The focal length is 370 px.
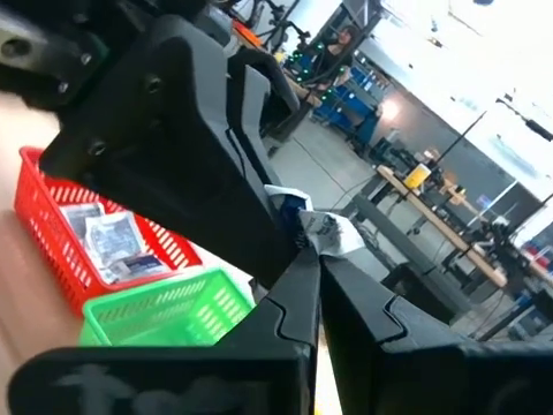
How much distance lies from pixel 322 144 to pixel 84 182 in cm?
500.8

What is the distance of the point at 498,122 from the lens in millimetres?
3869

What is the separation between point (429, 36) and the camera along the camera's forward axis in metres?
4.438

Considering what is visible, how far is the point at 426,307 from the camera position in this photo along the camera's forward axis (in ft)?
8.230

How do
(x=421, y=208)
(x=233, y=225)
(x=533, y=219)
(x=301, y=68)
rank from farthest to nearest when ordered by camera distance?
(x=533, y=219), (x=301, y=68), (x=421, y=208), (x=233, y=225)

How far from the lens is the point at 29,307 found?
278 millimetres

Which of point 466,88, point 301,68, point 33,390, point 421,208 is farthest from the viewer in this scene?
point 466,88

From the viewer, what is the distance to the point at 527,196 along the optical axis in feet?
12.309

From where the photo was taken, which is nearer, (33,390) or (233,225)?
(33,390)

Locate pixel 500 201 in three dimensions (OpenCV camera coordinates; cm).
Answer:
(239.3, -6.9, 387.8)

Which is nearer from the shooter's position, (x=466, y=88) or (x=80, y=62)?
(x=80, y=62)

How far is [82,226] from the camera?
0.339 m

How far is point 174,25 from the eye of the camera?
9.7cm

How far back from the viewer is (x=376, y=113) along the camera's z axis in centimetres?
488.6

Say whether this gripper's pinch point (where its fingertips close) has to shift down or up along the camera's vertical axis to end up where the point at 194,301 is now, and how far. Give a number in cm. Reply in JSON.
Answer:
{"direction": "down", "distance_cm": 7.3}

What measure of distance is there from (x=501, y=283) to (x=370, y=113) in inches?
119.80

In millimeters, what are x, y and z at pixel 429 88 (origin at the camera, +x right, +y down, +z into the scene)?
(1881, -1469, 4501)

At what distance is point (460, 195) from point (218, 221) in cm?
430.2

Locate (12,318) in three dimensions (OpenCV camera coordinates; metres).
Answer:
(-0.183, 0.077, 0.265)

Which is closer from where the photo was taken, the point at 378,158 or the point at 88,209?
the point at 88,209

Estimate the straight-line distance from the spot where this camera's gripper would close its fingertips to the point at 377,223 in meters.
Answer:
2.990

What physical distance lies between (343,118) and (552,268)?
3264 millimetres

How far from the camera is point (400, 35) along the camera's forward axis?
184.80 inches

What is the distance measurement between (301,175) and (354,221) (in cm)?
92.3

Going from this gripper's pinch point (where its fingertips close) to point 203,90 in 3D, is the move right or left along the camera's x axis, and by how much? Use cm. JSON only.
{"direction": "left", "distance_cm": 3.6}

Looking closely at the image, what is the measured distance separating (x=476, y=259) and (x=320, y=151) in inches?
105.45

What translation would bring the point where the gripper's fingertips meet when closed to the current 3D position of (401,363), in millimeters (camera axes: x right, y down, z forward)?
(2, 4, -58)
